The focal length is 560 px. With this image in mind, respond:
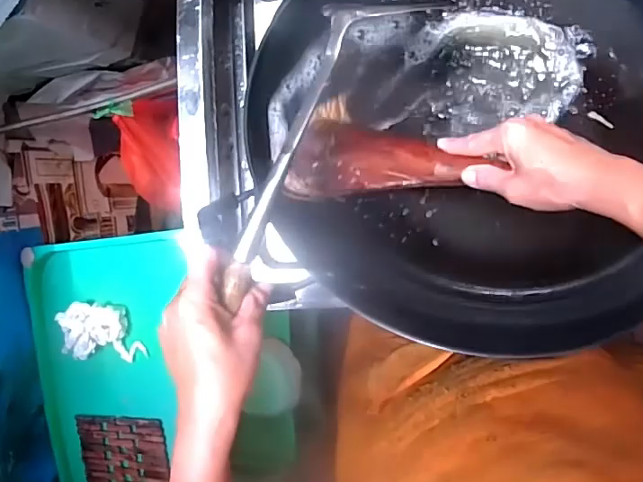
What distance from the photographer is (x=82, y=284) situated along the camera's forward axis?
74.7 cm

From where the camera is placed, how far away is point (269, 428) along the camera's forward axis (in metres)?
0.992

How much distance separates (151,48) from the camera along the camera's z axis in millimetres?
712

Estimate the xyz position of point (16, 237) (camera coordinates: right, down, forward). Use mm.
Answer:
(-460, -25, 747)

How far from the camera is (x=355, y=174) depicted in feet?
1.666

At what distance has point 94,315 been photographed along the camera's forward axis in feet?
2.320

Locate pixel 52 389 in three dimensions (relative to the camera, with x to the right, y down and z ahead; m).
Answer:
(-0.414, 0.208, 0.751)

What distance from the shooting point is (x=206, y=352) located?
1.207ft

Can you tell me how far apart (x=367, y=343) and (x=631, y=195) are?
0.447 meters

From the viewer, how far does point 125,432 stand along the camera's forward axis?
736 mm

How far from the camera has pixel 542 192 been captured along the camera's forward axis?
14.98 inches

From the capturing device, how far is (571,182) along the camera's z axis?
1.206 feet

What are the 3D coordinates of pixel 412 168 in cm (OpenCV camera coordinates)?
(8.0, -6.7, 49.1)
